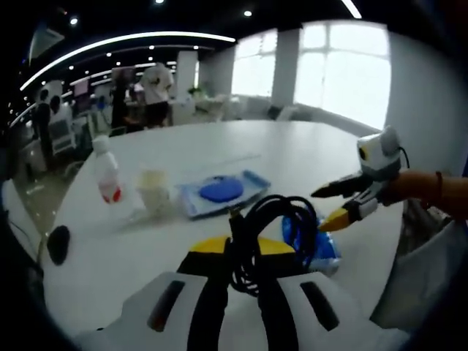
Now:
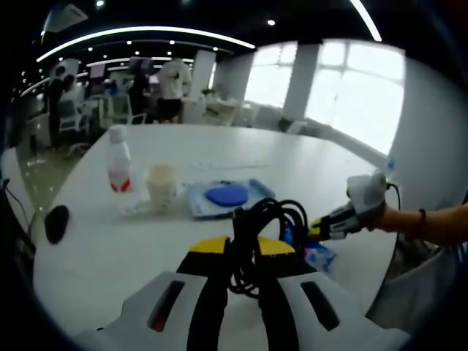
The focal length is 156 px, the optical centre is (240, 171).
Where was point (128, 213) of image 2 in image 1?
[125, 223]
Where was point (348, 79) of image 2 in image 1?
[333, 59]
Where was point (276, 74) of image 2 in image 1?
[259, 64]
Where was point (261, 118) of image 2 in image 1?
[250, 110]
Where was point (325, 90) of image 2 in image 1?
[311, 73]
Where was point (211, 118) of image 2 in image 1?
[201, 117]
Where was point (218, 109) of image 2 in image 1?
[207, 106]
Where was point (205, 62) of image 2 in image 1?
[188, 62]
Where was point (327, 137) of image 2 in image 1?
[319, 119]
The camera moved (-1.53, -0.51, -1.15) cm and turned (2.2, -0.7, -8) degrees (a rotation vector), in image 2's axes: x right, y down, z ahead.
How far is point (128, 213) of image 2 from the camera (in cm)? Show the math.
Same point in image 1: (125, 223)
Lens distortion: too large to triangulate
Depth ~ 25.1 cm
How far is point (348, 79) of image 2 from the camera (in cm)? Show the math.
Same point in image 1: (333, 59)
Lens distortion: too large to triangulate
Depth ~ 173.9 cm
